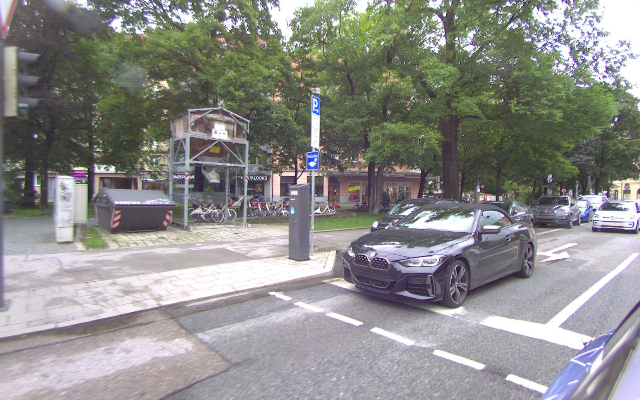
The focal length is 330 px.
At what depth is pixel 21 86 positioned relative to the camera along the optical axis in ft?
14.0

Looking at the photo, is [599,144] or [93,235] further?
[599,144]

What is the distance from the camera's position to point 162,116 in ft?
48.3

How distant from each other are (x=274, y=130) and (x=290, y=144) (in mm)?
993

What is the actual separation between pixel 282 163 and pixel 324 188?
67.8 feet

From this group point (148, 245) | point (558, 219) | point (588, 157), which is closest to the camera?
point (148, 245)

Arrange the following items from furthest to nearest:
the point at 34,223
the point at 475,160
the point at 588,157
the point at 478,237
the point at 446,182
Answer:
the point at 588,157, the point at 475,160, the point at 446,182, the point at 34,223, the point at 478,237

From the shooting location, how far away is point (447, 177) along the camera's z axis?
21.7m

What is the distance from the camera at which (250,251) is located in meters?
8.24

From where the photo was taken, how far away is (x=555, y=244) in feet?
35.9

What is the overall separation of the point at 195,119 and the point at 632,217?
19.0 m

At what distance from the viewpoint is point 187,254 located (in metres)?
7.62

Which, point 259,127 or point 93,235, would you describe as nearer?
point 93,235

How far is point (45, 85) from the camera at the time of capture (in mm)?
4518

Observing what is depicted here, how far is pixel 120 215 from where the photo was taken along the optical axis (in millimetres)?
10018

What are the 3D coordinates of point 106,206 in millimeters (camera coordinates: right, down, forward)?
(-6655, 323, 10531)

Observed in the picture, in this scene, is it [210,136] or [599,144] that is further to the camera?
[599,144]

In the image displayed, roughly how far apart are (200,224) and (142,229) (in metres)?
2.86

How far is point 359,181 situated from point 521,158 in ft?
61.2

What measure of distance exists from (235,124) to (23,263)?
807 centimetres

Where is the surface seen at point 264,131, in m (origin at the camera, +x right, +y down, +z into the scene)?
(-2.46, -3.00, 15.90)

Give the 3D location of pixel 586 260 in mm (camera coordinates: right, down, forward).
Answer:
(6645, 1527, 8128)

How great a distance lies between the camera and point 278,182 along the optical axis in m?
43.0
